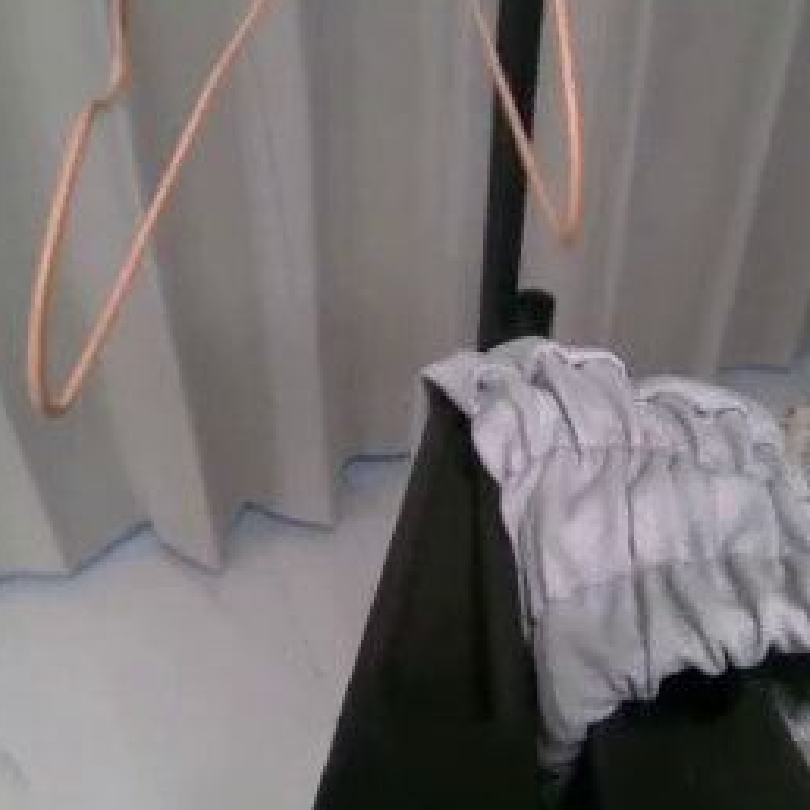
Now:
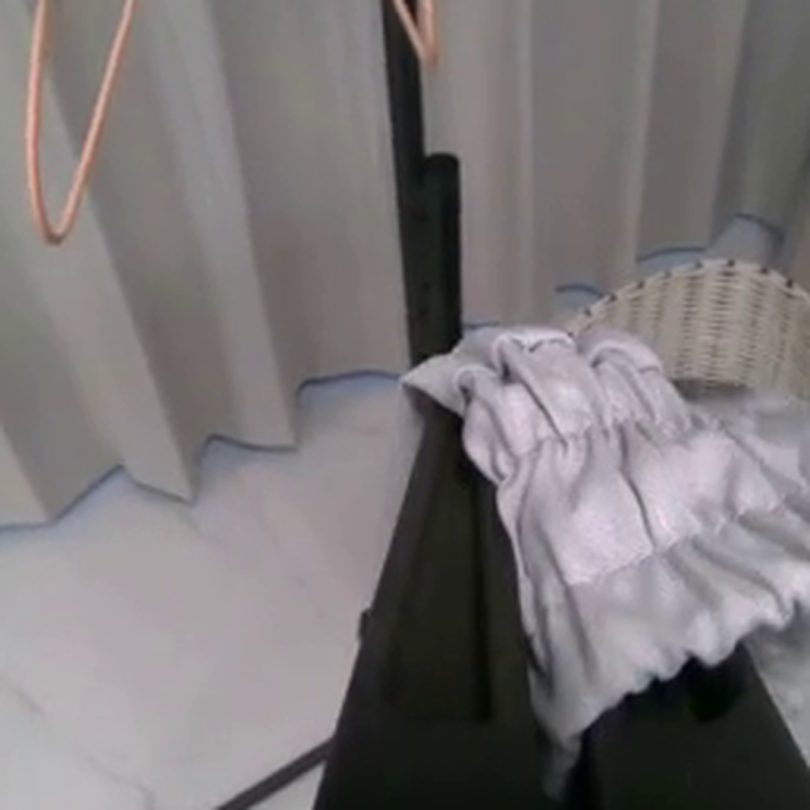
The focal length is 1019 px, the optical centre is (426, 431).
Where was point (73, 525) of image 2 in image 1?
[92, 581]
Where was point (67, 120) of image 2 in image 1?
[139, 167]
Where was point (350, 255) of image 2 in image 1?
[416, 336]
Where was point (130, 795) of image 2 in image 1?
out of view
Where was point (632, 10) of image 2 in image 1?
[746, 121]
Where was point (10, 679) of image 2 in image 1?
[0, 738]
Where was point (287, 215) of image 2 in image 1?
[357, 289]
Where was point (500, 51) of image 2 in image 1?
[602, 148]
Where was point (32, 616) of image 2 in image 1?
[34, 672]
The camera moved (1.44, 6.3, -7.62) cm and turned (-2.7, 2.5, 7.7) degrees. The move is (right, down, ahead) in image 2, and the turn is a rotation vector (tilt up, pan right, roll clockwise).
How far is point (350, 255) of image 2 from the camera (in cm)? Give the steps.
In image 1: (416, 336)
Lens distortion: small
Without the rotation = (416, 336) rotated by (2.7, -2.5, -7.7) degrees = (355, 292)
Shift in y = 292 - 255 = 37 px
Pixels from centre = 292 - 431 = -139 px
Depth = (focal length * move down - pixels from centre * move ahead) / shift = (1019 * 6.3 - (-139) * (-7.62)) / 37 = (6419.7 - 1059.18) / 37 = 5360.52 / 37 = 144.9 cm
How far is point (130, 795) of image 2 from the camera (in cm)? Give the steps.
In image 1: out of view, so can't triangulate
Depth by eye ~ 115.3 cm
